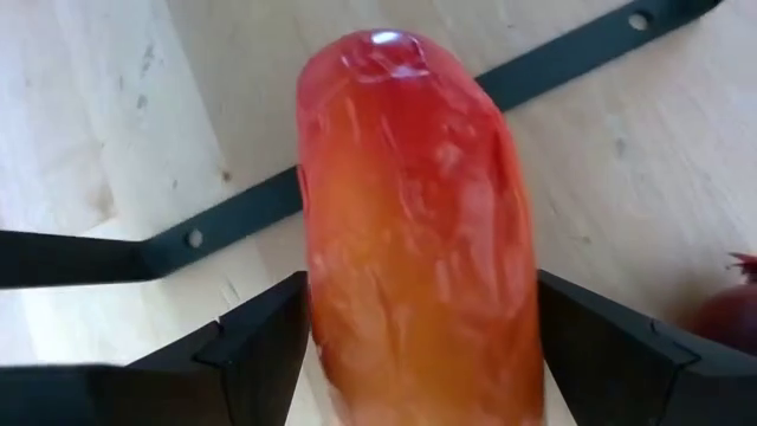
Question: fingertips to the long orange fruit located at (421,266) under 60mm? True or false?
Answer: True

